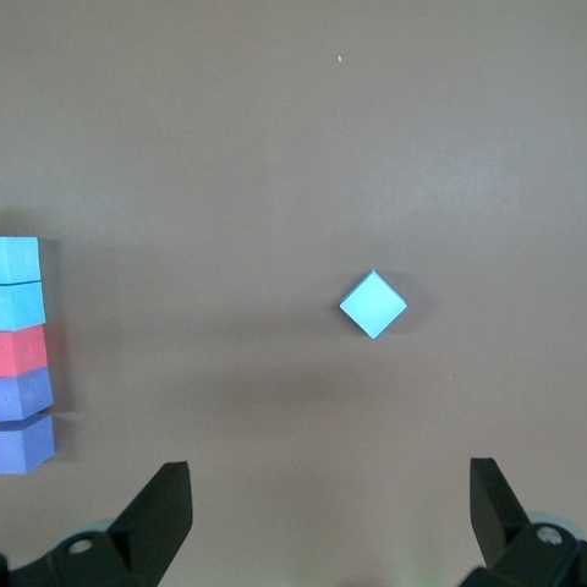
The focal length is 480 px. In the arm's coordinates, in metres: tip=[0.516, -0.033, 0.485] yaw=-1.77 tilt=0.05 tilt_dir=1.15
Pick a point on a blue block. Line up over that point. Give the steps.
Blue block: at (372, 305)
Spot straight below the gripper: (369, 307)
Gap right in the image: about 0.004 m
Gap up in the image: about 0.003 m
Image right, in the arm's axes = (cos(yaw), sin(yaw)) = (cos(-1.77), sin(-1.77)) = (-0.198, -0.980)
Image up, in the arm's axes = (-sin(yaw), cos(yaw)) = (0.980, -0.198)
Move = gap right * image right + gap up * image up = 0.004 * (-0.198, -0.980) + 0.003 * (0.980, -0.198) = (0.002, -0.005) m
Target = tip + move = (0.516, -0.033) + (0.002, -0.005) = (0.518, -0.038) m
Distance to move = sqrt(0.002^2 + (-0.005)^2) = 0.005 m
Already lined up (within 0.02 m)? 0.005 < 0.02, so yes
